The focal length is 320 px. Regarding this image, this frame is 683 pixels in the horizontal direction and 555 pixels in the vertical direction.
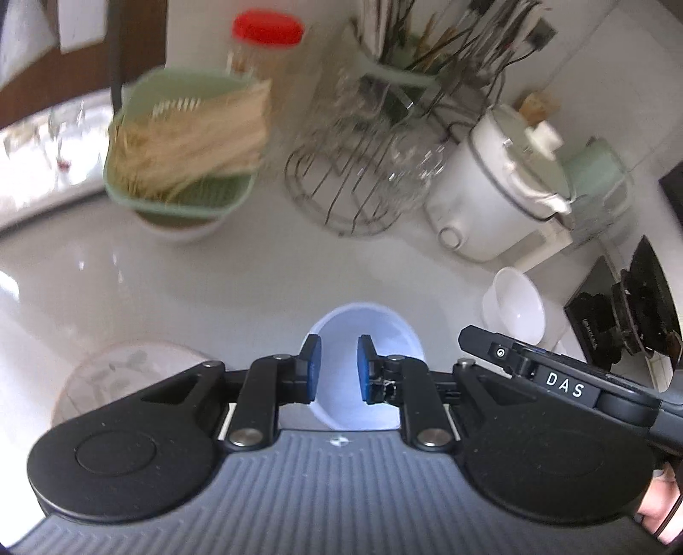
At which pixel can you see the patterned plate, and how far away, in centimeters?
[124,376], 20.7 centimeters

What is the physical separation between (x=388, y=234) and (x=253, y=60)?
28.8cm

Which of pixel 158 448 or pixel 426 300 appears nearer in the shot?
pixel 158 448

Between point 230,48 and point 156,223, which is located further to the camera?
point 230,48

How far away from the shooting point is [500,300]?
1.510ft

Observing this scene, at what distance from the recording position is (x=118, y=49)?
17.8cm

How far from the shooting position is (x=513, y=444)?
0.053m

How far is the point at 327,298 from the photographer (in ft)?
1.161

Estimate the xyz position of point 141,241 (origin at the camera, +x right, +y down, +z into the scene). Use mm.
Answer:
(-216, -30, 298)

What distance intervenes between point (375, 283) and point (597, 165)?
0.689 m

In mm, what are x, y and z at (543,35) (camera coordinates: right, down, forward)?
(539, -621, 548)

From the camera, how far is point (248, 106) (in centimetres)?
22.3

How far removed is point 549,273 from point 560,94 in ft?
2.336

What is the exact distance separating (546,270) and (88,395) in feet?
2.436

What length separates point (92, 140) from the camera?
0.956 feet

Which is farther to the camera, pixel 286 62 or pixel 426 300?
pixel 426 300

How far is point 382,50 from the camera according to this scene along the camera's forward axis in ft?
1.242

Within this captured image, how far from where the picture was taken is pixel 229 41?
1.034 feet
